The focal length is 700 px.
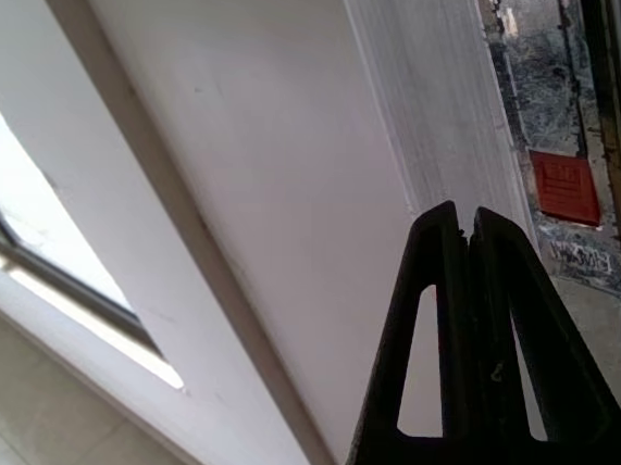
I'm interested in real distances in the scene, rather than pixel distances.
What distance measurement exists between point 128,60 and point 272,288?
0.31m

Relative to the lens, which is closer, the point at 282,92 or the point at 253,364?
the point at 282,92

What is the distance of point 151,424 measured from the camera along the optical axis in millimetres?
2087

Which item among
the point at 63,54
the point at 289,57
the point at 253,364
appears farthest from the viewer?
the point at 253,364

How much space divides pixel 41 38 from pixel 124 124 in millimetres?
131

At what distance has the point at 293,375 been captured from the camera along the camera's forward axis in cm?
104.6

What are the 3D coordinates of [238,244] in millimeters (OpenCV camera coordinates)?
(-85, 15, 894)

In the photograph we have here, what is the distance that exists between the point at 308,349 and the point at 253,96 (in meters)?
0.40

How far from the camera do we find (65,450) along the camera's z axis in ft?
7.42

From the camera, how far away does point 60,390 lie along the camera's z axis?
2481 mm

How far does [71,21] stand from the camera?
813mm

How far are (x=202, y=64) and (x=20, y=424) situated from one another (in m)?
2.06

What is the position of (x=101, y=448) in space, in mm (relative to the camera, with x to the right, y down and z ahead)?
(-619, 652, 2217)

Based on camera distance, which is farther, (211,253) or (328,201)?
(211,253)

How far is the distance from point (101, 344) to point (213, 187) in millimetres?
1097

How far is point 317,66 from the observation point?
22.52 inches

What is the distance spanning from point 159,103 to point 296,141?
0.772 ft

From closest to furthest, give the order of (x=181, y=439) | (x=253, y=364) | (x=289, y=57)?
1. (x=289, y=57)
2. (x=253, y=364)
3. (x=181, y=439)

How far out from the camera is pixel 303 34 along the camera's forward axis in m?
0.56

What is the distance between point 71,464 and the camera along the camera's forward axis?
220.5cm

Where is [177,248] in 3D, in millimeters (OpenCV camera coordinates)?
(-167, 20, 947)

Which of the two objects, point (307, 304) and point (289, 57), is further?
point (307, 304)

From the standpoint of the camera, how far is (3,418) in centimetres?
246.6
